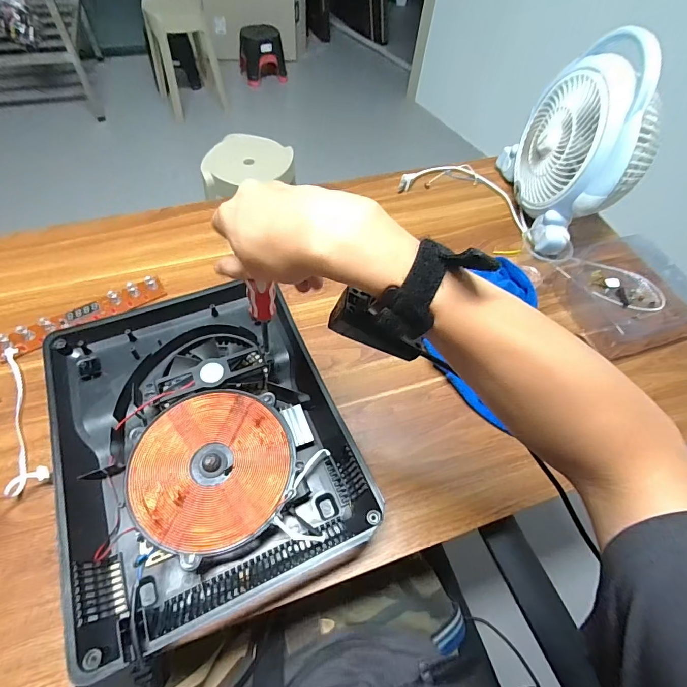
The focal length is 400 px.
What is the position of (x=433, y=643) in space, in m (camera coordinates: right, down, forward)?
(0.108, 0.361, 0.478)

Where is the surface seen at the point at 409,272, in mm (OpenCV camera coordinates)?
(39, -42, 233)

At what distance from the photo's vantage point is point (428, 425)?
1.577 feet

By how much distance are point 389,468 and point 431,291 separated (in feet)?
0.910

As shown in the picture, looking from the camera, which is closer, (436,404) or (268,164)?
(436,404)

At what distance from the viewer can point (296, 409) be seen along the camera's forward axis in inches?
17.53

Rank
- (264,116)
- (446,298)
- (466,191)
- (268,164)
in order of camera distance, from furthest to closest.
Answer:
(264,116), (268,164), (466,191), (446,298)

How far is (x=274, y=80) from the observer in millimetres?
2472

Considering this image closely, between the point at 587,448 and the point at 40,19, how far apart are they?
2638 mm

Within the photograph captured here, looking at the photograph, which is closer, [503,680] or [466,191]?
[503,680]

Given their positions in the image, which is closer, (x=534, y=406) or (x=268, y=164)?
(x=534, y=406)

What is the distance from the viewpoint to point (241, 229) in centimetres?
27.0

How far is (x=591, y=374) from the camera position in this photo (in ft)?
0.779

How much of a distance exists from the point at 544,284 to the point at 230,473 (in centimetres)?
53.1

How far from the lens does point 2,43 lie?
182.0 cm

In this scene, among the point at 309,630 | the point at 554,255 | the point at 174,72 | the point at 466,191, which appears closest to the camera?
the point at 309,630

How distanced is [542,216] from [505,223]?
6.4cm

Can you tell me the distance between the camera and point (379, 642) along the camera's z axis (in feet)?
1.527

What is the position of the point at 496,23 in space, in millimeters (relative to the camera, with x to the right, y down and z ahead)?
(755, -1584, 1963)

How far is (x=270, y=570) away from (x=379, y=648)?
20.0 centimetres

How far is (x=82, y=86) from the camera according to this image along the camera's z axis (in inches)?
76.89

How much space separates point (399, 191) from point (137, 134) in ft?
6.805

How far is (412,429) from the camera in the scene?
476mm
